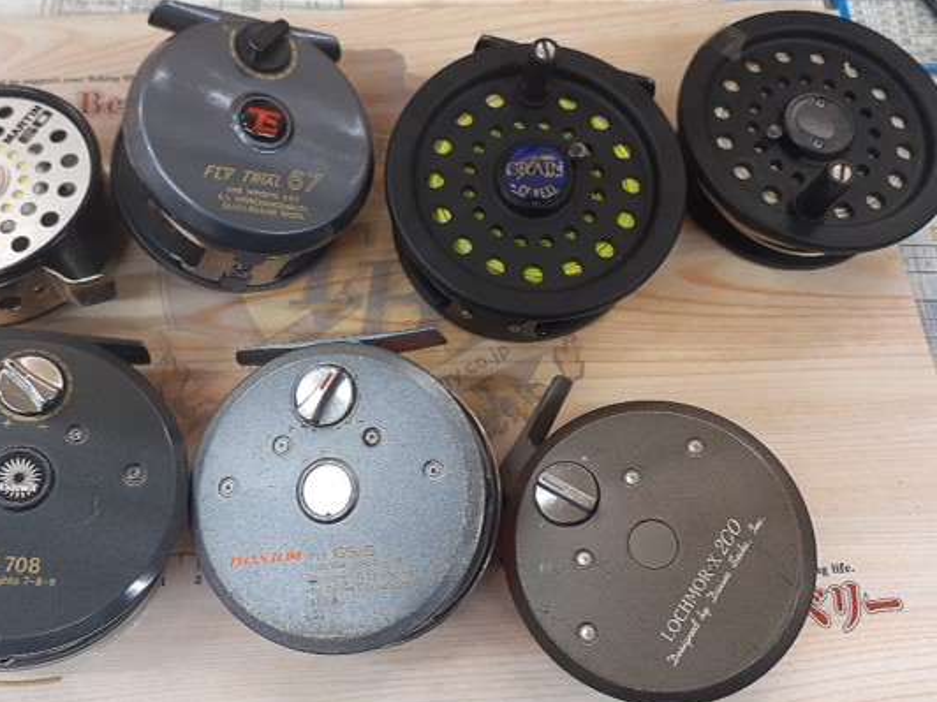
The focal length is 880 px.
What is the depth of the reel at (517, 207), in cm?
26.8
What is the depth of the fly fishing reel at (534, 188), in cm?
26.8
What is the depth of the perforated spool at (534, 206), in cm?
26.8
